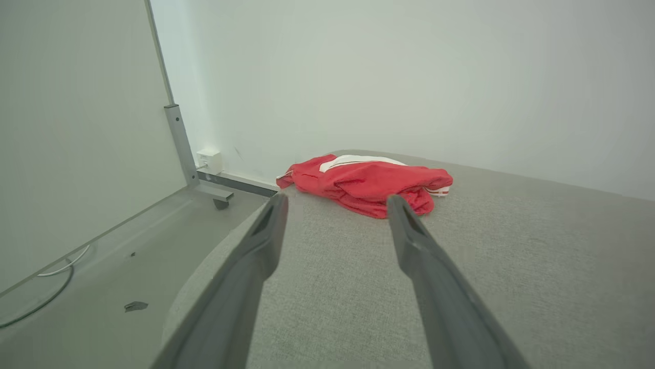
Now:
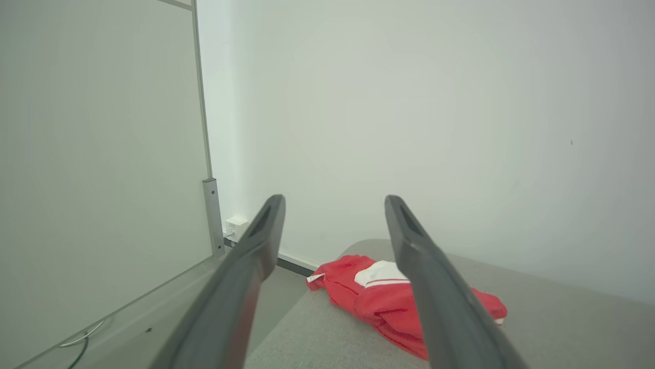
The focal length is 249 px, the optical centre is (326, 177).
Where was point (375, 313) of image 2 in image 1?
[335, 184]
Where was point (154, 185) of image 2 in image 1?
[112, 111]
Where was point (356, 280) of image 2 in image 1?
[320, 169]
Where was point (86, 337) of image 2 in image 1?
[71, 265]
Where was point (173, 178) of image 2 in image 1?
[131, 104]
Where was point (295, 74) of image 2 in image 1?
out of view
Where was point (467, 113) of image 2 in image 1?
[431, 17]
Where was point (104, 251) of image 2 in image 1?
[70, 180]
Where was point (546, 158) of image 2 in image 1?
[501, 62]
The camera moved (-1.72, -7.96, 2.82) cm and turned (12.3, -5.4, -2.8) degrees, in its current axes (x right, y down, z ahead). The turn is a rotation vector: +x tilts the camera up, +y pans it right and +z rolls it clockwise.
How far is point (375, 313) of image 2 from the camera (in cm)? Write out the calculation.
In image 1: (335, 184)
Lens distortion: small
With the camera's turn undone = (335, 184) rotated by (-12.3, 5.4, 2.8) degrees = (358, 240)
Parallax in y = 240 − 313 = -73 px
Pixels from centre = 240 − 177 = 63 px
Depth = (focal length × move down − pixels from centre × move ahead) ÷ parallax = (249 × (-7.96) − 63 × 2.82) ÷ (-73) = (-1982.04 − 177.66) ÷ (-73) = -2159.7 ÷ (-73) = 29.6 cm
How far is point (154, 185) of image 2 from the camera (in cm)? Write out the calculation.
In image 1: (112, 111)
Lens distortion: too large to triangulate
Depth ≈ 69.6 cm
